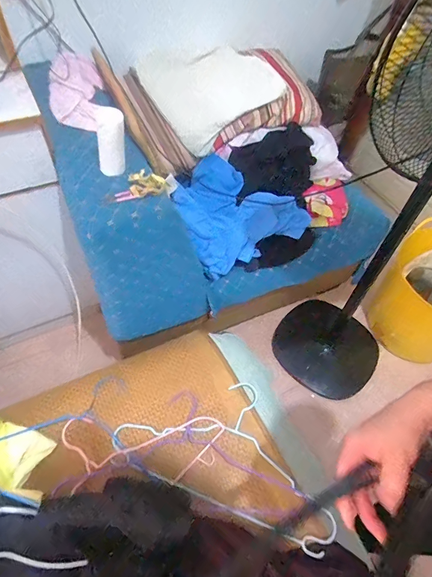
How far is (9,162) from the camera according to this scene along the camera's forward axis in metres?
0.780

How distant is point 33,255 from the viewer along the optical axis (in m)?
1.010

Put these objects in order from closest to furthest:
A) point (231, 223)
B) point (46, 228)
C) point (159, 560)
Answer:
point (159, 560) → point (46, 228) → point (231, 223)

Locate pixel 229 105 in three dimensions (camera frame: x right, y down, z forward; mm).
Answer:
(51, -695, 1345)

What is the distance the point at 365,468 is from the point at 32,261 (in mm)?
980

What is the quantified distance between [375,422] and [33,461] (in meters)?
0.590

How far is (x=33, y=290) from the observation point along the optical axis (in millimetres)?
1146

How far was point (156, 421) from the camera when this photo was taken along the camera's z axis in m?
0.724

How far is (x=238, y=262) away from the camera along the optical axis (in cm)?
106.4

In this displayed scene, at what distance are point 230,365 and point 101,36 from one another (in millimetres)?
1234

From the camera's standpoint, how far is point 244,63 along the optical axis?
1202 millimetres

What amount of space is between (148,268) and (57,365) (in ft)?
2.455

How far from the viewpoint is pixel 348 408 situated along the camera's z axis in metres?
1.248

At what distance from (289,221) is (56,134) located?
2.207 feet

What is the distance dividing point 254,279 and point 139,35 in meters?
0.959

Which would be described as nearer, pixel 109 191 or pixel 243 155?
pixel 109 191

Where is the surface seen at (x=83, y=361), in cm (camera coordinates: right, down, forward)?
(-50.9, 28.1, 136.1)

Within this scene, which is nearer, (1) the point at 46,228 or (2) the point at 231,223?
(1) the point at 46,228

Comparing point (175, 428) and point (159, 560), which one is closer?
point (159, 560)

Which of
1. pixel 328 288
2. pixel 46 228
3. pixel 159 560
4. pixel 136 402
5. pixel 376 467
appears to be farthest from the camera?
pixel 328 288

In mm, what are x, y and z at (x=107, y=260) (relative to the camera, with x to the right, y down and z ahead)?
(-244, -63, 796)

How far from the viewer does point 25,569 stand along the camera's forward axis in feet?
1.685

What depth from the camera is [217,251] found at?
1.040m
